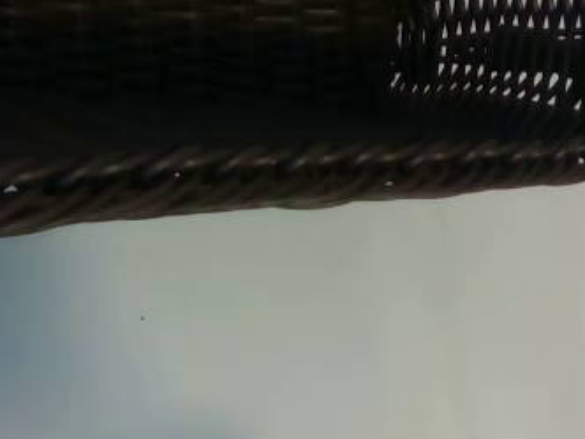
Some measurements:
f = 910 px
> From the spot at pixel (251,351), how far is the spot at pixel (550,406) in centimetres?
My estimate is 19.2 centimeters.
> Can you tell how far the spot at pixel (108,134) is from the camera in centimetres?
23.4 centimeters or so.
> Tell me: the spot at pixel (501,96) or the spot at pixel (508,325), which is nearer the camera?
Looks like the spot at pixel (501,96).
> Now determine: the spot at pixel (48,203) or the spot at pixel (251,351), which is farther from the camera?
It's the spot at pixel (251,351).
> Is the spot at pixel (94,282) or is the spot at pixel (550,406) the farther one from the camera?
That's the spot at pixel (550,406).
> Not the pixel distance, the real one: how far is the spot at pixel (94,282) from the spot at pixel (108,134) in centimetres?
9.0 centimeters
